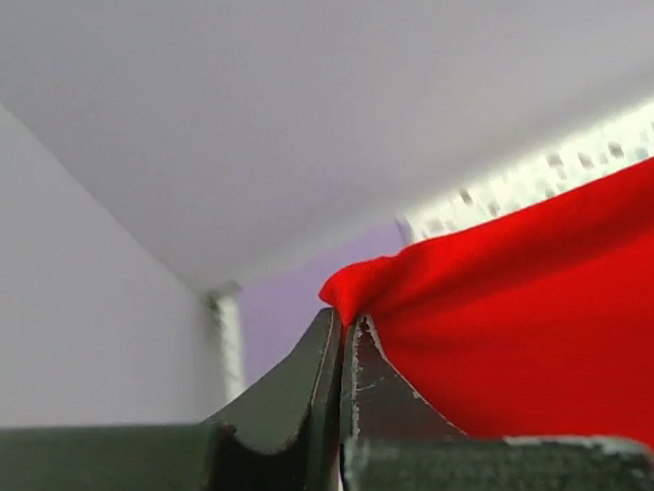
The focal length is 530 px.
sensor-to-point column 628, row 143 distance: 65.8 centimetres
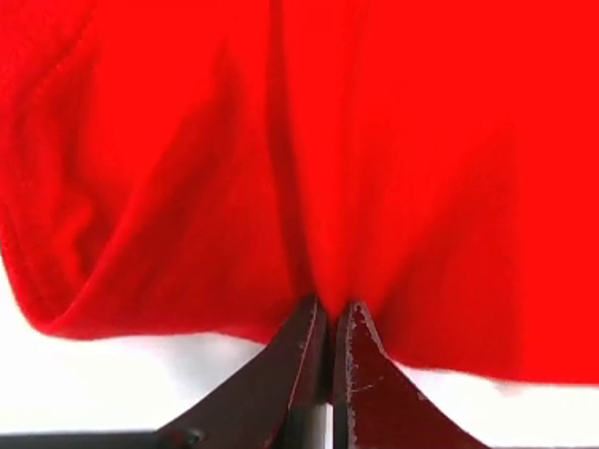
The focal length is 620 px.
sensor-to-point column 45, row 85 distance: 14.3 centimetres
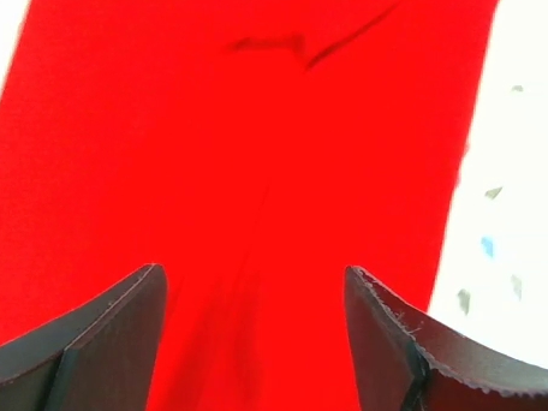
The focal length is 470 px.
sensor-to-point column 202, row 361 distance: 23.4 centimetres
